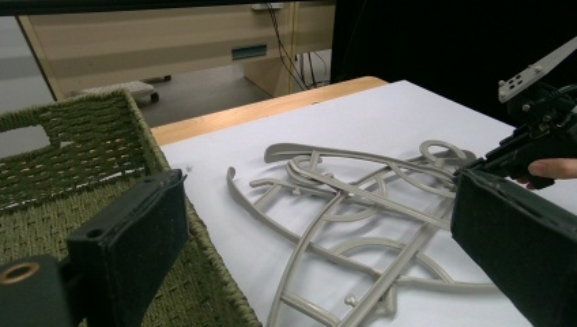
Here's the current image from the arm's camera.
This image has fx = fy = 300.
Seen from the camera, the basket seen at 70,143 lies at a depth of 325 mm.
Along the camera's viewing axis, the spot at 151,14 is 1235 mm out.
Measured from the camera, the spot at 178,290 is 262 mm away.
